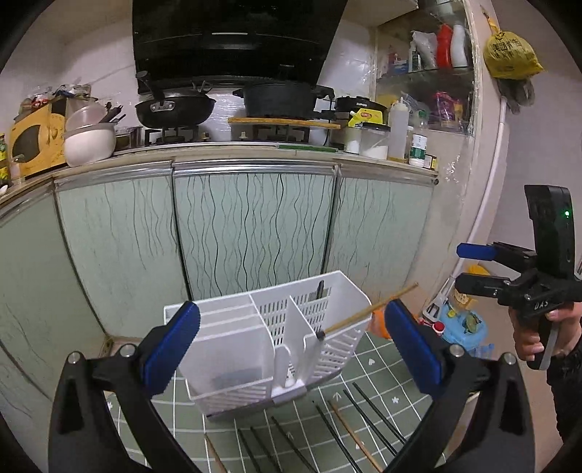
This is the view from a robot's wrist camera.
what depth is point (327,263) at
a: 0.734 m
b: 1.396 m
a: 0.734 m
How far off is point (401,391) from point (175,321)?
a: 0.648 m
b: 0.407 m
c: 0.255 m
b: 0.407 m
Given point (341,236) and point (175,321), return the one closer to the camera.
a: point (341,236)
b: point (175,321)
b: point (175,321)
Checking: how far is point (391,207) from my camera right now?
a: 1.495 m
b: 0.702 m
b: 0.702 m
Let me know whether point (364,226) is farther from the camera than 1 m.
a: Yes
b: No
b: No
